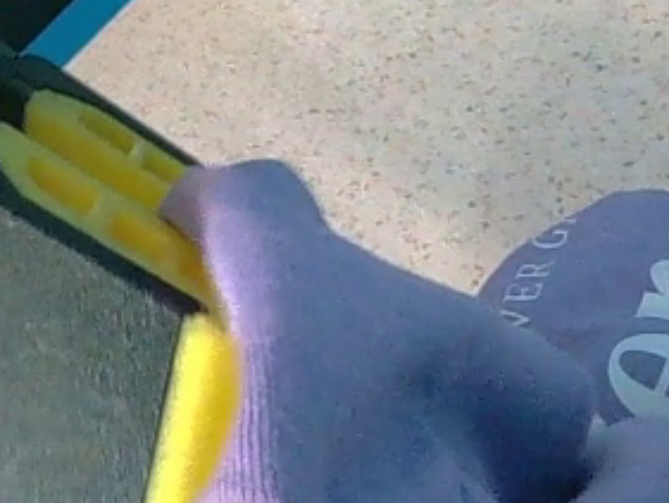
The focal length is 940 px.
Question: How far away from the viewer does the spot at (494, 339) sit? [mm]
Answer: Roughly 121 mm.

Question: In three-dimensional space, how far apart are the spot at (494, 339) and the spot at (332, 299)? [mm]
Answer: Roughly 29 mm.

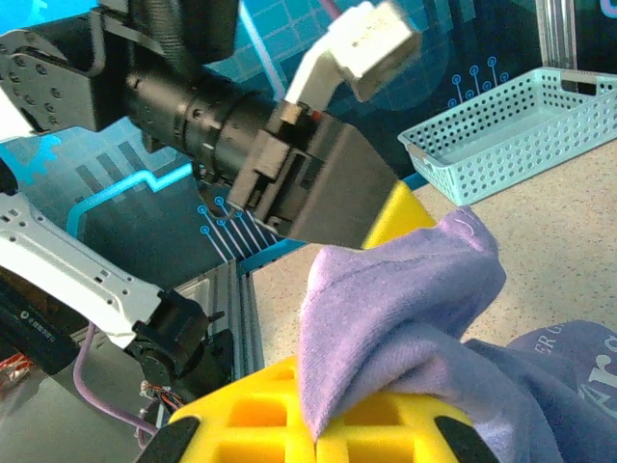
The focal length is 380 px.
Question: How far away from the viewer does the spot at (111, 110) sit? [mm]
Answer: Roughly 225 mm.

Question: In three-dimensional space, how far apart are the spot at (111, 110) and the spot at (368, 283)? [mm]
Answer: Roughly 214 mm.

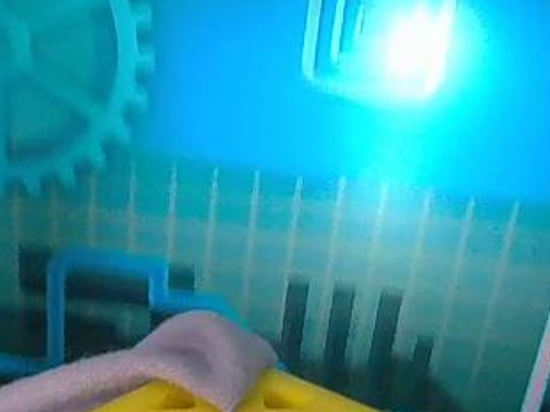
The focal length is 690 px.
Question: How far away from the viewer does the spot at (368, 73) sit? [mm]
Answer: Roughly 574 mm.

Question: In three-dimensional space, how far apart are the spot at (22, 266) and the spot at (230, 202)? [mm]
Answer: Roughly 220 mm.

